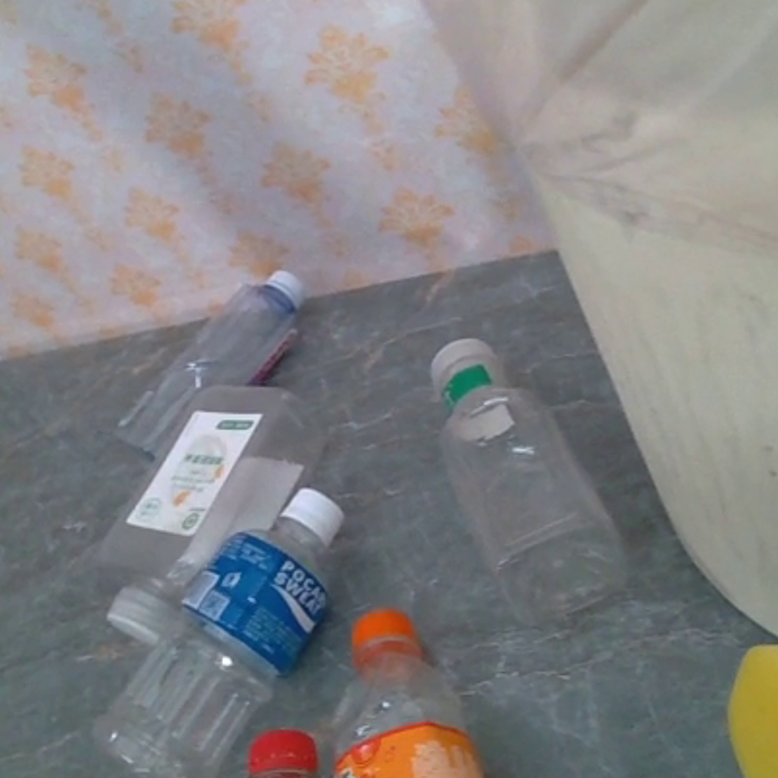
1. If the photo were rotated 90 degrees clockwise, which would be further right: the orange-labelled bottle @ 415,771 or the blue-labelled bottle @ 248,610?
the blue-labelled bottle
2. After mirroring the image left-to-right, on which side of the gripper, right or left, would the blue-labelled bottle @ 248,610 sit?
right
3. Suppose someone rolled the blue-labelled bottle @ 248,610 directly at the orange-labelled bottle @ 415,771. Would it head toward the left or right of the photo?
right
